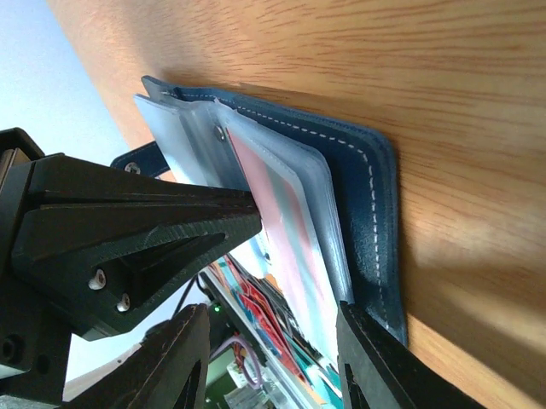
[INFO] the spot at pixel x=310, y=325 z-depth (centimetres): 13.0
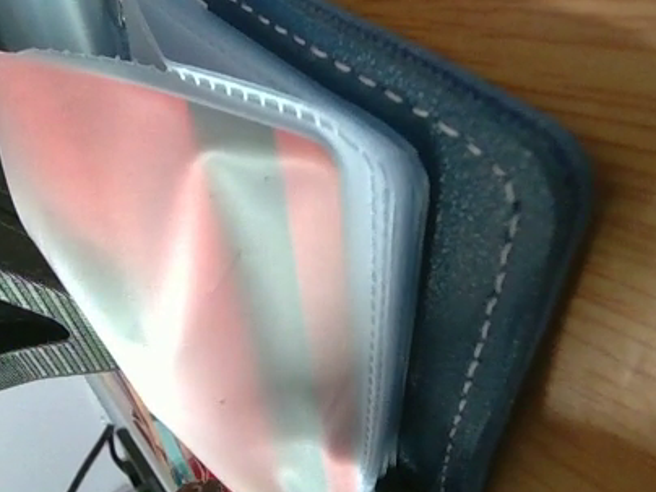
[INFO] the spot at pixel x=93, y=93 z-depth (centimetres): 7.1
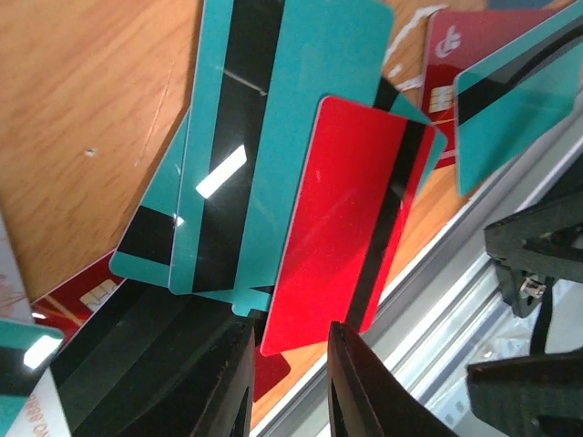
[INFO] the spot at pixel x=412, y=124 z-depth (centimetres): 11.9
